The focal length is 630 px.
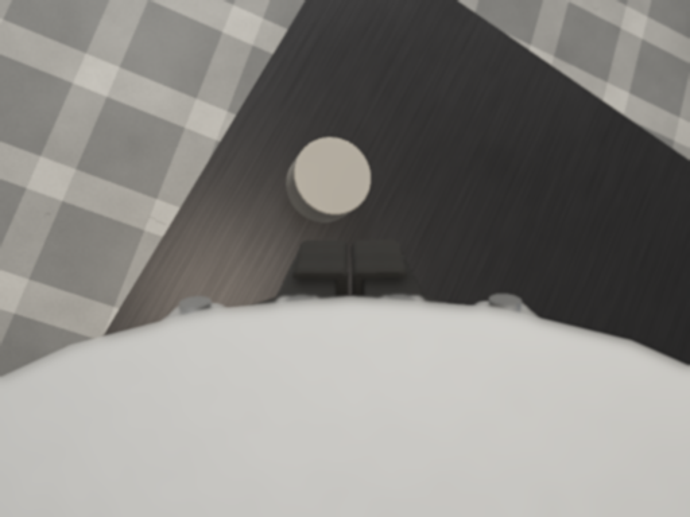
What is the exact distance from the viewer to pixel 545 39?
34.1 centimetres

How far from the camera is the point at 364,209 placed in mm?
300

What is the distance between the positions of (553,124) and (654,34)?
3.63 inches

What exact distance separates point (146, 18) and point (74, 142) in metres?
0.066

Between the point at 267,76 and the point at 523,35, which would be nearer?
the point at 267,76

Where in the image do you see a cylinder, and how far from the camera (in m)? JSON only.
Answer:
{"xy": [328, 179], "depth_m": 0.275}

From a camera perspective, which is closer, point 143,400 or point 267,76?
point 143,400

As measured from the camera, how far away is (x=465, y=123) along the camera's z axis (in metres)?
0.320

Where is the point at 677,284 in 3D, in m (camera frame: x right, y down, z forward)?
(0.181, 0.014, 0.344)

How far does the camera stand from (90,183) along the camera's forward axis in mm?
269

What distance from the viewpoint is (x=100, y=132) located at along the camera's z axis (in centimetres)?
27.3

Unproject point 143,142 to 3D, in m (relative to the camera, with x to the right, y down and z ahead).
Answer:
(-0.088, -0.051, 0.277)

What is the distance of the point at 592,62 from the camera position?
34.8 centimetres

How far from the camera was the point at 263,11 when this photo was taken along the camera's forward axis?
0.299m

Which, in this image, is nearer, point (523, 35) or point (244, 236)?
point (244, 236)

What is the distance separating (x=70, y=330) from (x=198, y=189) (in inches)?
3.14

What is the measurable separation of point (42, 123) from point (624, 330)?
0.298 m

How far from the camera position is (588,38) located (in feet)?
1.144
